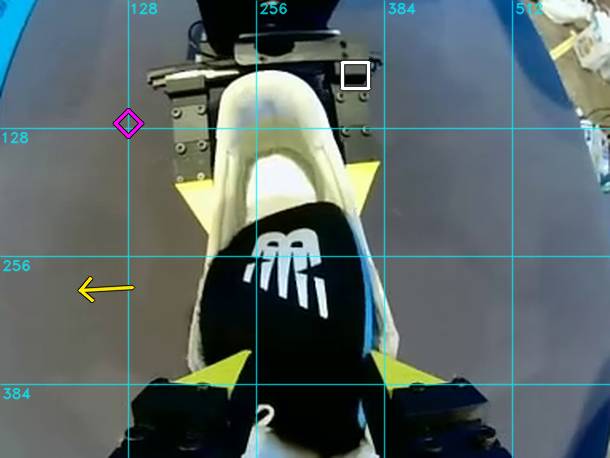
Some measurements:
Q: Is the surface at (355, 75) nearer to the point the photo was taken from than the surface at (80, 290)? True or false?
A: true
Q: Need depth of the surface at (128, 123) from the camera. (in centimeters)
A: about 24.1 cm
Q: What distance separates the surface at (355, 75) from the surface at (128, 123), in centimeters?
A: about 18.7 cm
